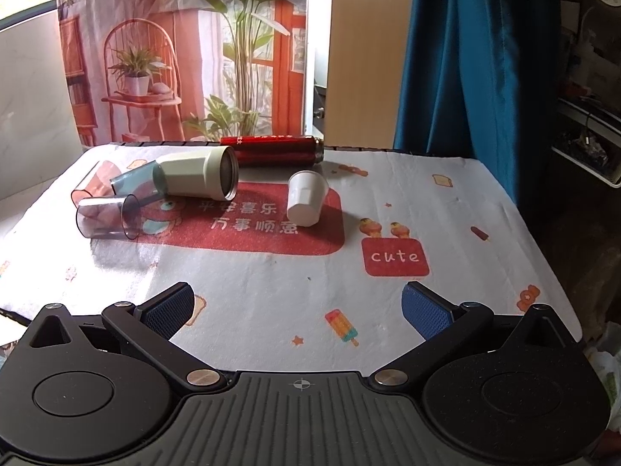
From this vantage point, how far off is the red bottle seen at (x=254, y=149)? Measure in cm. The red bottle seen at (x=254, y=149) sits about 58.5 cm away.
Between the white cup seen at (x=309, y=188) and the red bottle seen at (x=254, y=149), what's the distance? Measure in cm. That's roughly 17.3 cm.
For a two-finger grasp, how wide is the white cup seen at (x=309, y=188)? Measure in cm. 5.3 cm wide.
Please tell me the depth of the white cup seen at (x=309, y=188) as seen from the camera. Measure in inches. About 18.4 in from the camera.
